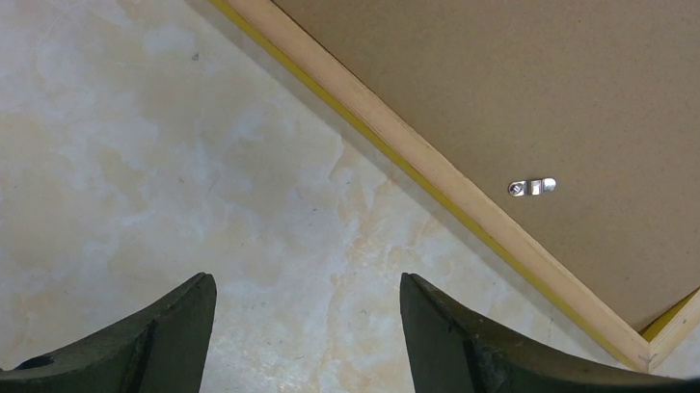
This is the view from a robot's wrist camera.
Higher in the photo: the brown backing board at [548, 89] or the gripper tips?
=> The brown backing board at [548, 89].
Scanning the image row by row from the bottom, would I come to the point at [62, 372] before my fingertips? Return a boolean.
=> True.
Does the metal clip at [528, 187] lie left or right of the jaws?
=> Right!
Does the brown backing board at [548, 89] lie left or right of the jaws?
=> Right!
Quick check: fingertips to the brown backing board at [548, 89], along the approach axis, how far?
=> About 0.119 m.
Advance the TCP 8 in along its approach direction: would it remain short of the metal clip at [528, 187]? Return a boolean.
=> False
